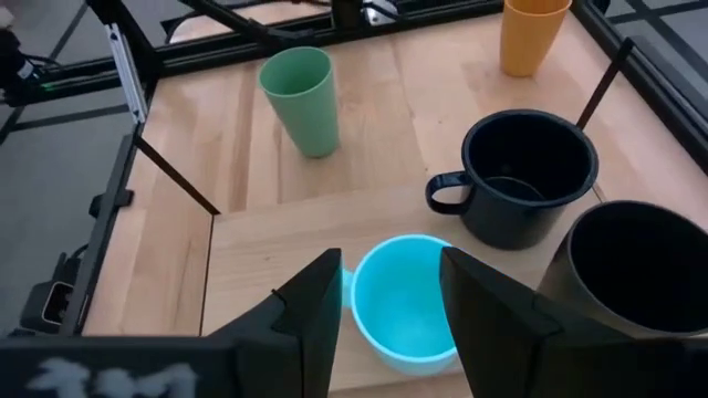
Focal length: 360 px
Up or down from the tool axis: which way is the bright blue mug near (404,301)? down
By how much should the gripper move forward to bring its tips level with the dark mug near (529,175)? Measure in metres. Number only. 0.246
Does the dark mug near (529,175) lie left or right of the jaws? right
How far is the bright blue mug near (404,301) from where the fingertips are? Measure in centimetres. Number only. 20.9
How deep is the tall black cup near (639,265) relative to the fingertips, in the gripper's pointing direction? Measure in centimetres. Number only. 10.3
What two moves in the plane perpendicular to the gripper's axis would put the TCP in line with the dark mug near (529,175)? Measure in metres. right 0.163 / down 0.045
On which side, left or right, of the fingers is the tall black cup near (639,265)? right
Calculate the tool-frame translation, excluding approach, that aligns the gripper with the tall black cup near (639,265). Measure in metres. right 0.173 / down 0.064
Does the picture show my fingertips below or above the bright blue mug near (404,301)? above
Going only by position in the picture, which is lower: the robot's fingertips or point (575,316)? point (575,316)
